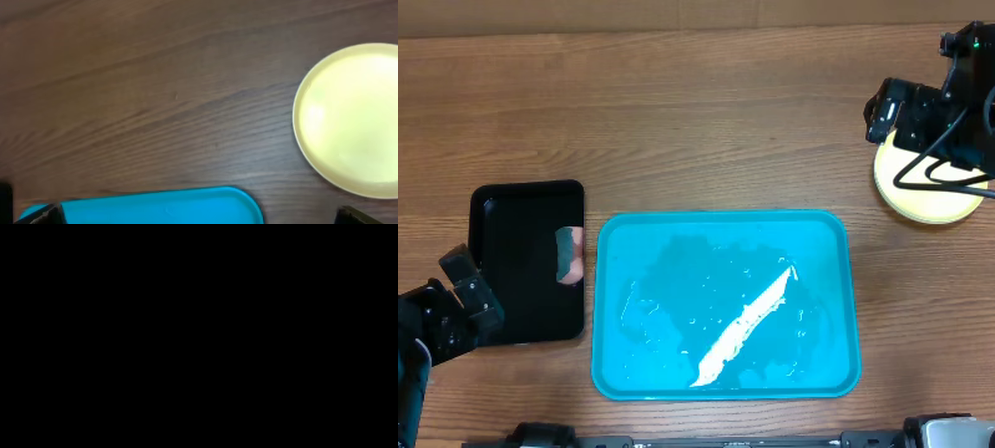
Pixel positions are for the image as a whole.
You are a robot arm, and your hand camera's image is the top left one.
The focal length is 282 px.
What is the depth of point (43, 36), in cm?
55.3
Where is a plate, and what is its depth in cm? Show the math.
Location: (382, 118)
Edges: (382, 43), (382, 198)
Apparent size = 198 − 43 = 155 px
True size ≈ 18.7 cm
Distance = focal length × true size / apparent size = 282 × 18.7 / 155 = 34.0 cm
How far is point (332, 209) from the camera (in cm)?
35.0
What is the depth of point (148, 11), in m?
0.490
